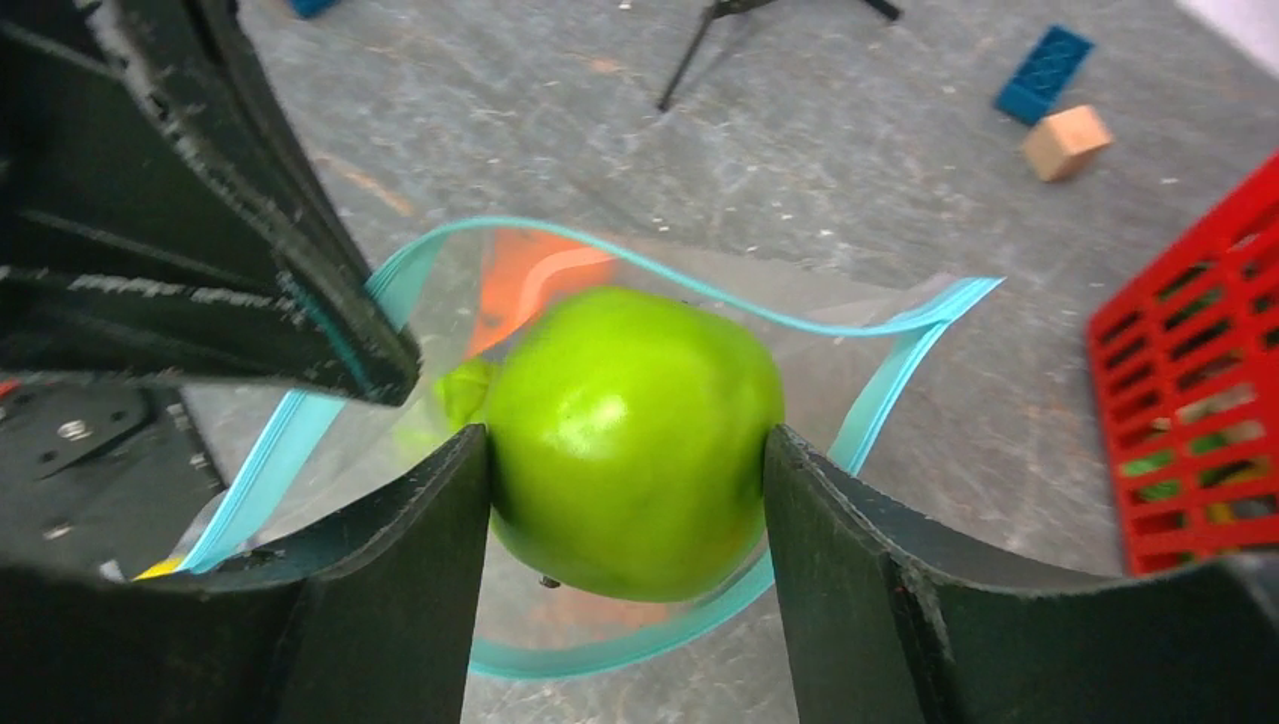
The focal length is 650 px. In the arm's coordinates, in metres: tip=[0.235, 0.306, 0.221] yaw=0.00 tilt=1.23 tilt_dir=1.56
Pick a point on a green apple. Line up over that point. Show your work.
Green apple: at (637, 403)
Where the gripper would land: (629, 437)
Gap right in the image ≈ 0.001 m
Gap up in the image ≈ 0.002 m
Image right, in the arm's axes = (cos(yaw), sin(yaw)) = (cos(0.00), sin(0.00)) = (1.000, 0.000)
Image up, in the arm's axes = (-sin(yaw), cos(yaw)) = (0.000, 1.000)
Move = gap right × image right + gap up × image up = 0.001 × (1.000, 0.000) + 0.002 × (0.000, 1.000) = (0.001, 0.002) m
Target = tip + move = (0.235, 0.306) + (0.001, 0.002) = (0.236, 0.308) m
Distance to move = √(0.001² + 0.002²) = 0.002 m
Lined up before moving (within 0.02 m)? 0.002 < 0.02, so yes
